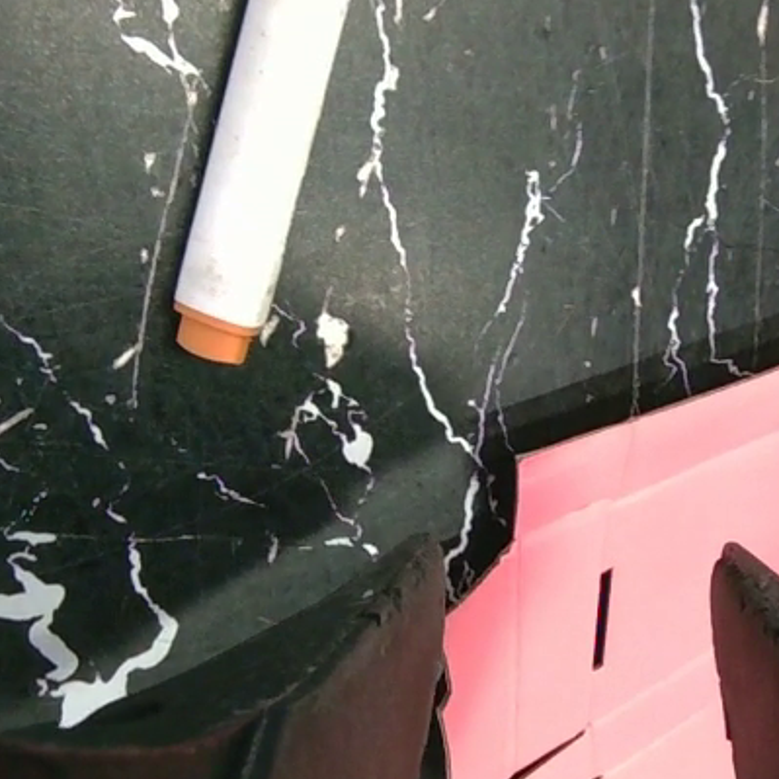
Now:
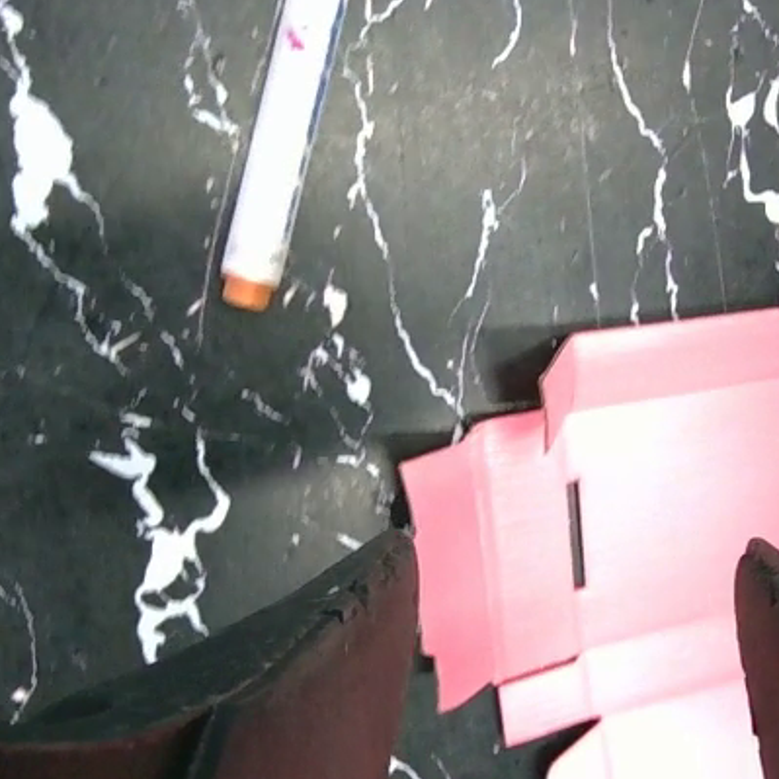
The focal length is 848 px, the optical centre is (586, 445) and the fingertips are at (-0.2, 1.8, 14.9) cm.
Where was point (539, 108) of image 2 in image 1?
[605, 55]
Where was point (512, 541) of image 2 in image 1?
[540, 636]
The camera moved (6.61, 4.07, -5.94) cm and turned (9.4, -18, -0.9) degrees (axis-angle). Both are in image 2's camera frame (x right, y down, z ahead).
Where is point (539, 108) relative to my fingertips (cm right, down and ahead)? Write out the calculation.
Match in image 1: (605, 55)
Lens distortion: small
Without the rotation = (605, 55) rotated by (-9.4, 18, 0.9) degrees = (879, 199)
Parallax in x = 879 - 539 = 340 px
Pixels from centre = 879 - 586 = 293 px
Depth = (focal length · move right - pixels from centre · move ahead) / parallax = (848 · 6.61 - 293 · (-5.94)) / 340 = (5605.28 - (-1740.42)) / 340 = 7345.7 / 340 = 21.6 cm
Right of the camera = (x - centre x) · depth / focal length = (539 - 586) · 21.6 / 848 = -1.2 cm
Down from the camera = (y - centre y) · depth / focal length = (108 - 445) · 21.6 / 848 = -8.6 cm
Offset = (right, down, depth) - fingertips = (-1.2, -8.6, 21.6) - (-0.2, 1.8, 14.9) = (-1.0, -10.4, 6.7) cm
Between the fingers? no
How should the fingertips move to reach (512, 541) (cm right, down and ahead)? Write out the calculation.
Match in image 1: (540, 636)
Lens distortion: small
Without the rotation = (540, 636) rotated by (-9.4, 18, 0.9) degrees = (813, 801)
Parallax in x = 813 - 512 = 301 px
Pixels from centre = 813 - 586 = 227 px
Depth = (focal length · move right - pixels from centre · move ahead) / parallax = (848 · 6.61 - 227 · (-5.94)) / 301 = (5605.28 - (-1348.38)) / 301 = 6953.66 / 301 = 23.1 cm
Right of the camera = (x - centre x) · depth / focal length = (512 - 586) · 23.1 / 848 = -2.0 cm
Down from the camera = (y - centre y) · depth / focal length = (541 - 445) · 23.1 / 848 = 2.6 cm
Offset = (right, down, depth) - fingertips = (-2.0, 2.6, 23.1) - (-0.2, 1.8, 14.9) = (-1.8, 0.8, 8.2) cm
Between the fingers? no
